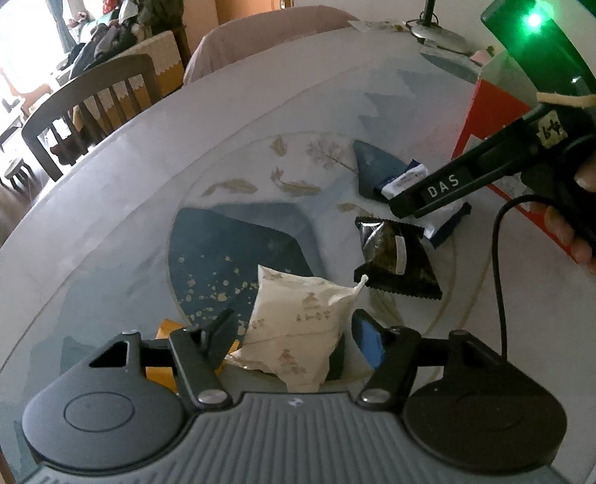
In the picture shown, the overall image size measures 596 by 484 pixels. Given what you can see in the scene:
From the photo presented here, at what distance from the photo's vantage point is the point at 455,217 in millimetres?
209

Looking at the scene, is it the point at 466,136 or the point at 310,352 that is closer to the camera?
the point at 310,352

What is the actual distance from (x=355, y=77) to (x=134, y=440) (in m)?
0.464

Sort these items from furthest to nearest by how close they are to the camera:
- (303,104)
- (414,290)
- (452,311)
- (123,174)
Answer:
(303,104), (123,174), (452,311), (414,290)

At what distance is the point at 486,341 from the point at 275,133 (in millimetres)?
286

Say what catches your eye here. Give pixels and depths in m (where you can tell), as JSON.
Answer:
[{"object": "covered chair", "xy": [275, 40], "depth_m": 0.563}, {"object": "cable", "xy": [497, 268]}, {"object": "dark wooden chair", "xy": [93, 108]}, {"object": "orange packet", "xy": [163, 371]}, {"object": "cream snack packet", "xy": [298, 328], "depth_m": 0.139}, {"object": "black triangular packet", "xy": [394, 256], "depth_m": 0.164}]

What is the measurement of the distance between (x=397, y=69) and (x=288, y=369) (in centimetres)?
49.2

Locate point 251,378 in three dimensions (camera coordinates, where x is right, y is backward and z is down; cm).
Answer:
(-2.8, -16.5, 8.4)

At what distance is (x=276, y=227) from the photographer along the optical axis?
0.737 ft

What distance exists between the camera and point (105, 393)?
0.170ft

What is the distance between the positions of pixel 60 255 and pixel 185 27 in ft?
6.365

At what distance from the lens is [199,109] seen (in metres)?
0.331

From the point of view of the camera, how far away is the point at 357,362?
16.7 centimetres

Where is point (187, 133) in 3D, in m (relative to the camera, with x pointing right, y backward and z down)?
(-0.131, -0.301, -0.140)

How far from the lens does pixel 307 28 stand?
1.854ft

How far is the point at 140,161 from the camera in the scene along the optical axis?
0.921 feet

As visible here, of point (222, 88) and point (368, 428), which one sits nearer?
point (368, 428)

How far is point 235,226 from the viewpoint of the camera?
0.227 metres
